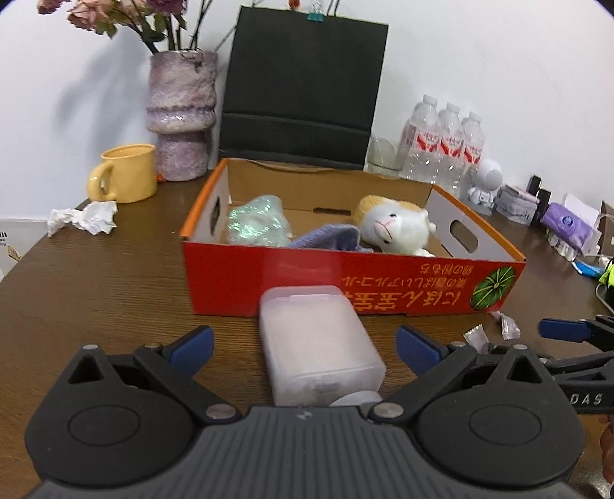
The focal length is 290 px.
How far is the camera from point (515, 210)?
597 mm

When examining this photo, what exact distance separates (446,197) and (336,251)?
0.290 m

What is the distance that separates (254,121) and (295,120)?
6.9cm

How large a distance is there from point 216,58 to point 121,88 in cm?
25.4

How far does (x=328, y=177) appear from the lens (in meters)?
0.402

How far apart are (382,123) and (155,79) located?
1.504 feet

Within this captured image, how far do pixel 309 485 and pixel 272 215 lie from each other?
25.4cm

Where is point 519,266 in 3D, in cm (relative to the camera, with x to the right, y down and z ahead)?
(22.2, 1.0, 23.8)

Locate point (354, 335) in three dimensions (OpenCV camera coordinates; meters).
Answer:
(0.030, 0.047, 0.167)

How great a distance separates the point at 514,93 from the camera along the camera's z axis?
19.61 inches

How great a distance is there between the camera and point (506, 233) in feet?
1.711

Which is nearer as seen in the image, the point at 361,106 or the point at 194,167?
the point at 361,106

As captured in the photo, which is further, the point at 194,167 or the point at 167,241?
the point at 194,167

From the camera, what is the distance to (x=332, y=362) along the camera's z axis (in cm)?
14.4

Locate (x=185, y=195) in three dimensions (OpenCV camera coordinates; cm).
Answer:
(-19.5, -10.0, 43.0)

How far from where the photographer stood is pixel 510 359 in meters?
0.072

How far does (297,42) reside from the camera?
0.373 meters

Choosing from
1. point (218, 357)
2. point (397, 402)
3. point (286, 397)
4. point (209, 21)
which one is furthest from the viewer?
point (209, 21)

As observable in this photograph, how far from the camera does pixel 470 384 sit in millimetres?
79

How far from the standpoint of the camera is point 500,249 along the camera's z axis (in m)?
0.282

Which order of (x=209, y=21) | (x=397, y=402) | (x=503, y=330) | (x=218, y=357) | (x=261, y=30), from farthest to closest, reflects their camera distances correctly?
(x=209, y=21), (x=261, y=30), (x=503, y=330), (x=218, y=357), (x=397, y=402)

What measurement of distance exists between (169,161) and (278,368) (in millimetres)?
451

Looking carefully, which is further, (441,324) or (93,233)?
(93,233)
